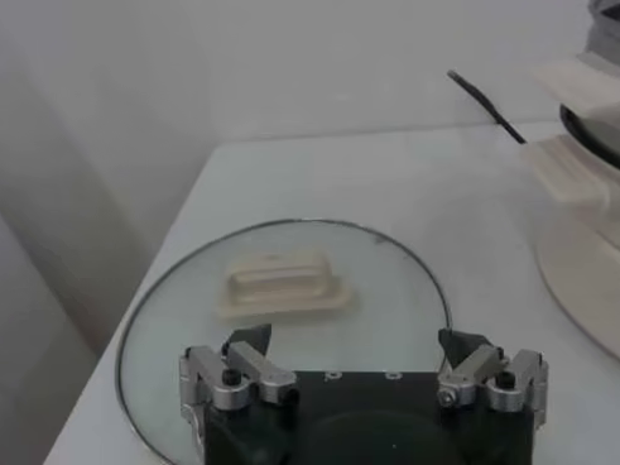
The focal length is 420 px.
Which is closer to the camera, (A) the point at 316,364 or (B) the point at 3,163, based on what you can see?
(A) the point at 316,364

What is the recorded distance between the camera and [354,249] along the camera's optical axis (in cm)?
42.5

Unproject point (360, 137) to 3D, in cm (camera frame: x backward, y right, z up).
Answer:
(-63.8, 7.9, 14.7)

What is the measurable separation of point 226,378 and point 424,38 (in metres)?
0.551

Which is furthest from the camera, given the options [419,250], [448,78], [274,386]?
[448,78]

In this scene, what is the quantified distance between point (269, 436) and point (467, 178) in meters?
0.462

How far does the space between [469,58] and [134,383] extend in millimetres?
569

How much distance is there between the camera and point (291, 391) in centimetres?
14.8

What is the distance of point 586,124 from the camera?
28.0 centimetres

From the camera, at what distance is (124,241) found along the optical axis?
0.784 m

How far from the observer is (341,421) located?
0.134 meters

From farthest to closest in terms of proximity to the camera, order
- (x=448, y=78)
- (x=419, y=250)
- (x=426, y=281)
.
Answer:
(x=448, y=78), (x=419, y=250), (x=426, y=281)

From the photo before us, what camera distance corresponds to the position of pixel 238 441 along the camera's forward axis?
131 millimetres

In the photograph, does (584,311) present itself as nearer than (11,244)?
Yes

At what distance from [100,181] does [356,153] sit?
16.95 inches

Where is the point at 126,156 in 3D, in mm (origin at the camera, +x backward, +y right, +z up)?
(-680, -292, 122)

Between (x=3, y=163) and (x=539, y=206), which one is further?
(x=3, y=163)

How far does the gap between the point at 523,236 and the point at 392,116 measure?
11.52 inches

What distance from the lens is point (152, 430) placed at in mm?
295

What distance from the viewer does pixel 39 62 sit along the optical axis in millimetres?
599

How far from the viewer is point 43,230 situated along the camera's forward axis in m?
0.774

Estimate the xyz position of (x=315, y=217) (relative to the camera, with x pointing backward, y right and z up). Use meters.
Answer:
(-0.482, 0.007, 0.017)

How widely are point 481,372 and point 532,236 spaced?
0.319m
